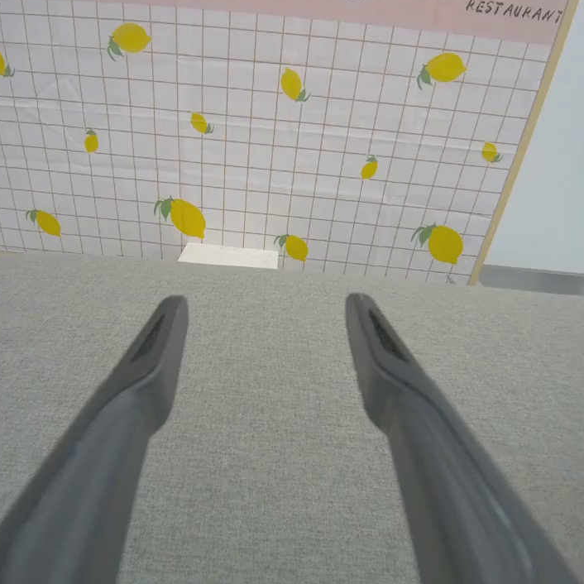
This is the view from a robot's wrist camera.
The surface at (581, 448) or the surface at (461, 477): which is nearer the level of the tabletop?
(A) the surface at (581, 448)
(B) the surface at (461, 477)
A
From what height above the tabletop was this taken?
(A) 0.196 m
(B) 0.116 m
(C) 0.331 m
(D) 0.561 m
A
